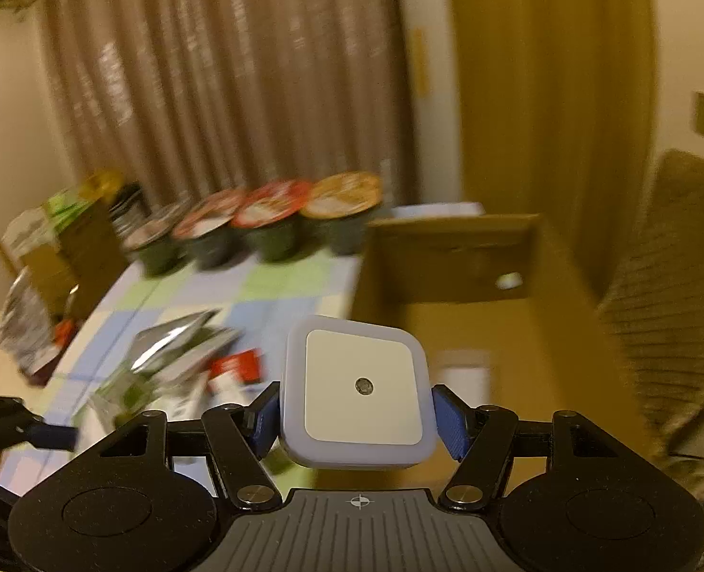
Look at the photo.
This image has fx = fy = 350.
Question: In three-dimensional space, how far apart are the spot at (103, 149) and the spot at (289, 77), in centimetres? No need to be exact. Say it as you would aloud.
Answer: One hundred ten centimetres

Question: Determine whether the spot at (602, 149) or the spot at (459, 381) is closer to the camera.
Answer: The spot at (459, 381)

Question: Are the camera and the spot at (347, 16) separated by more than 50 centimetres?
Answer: Yes

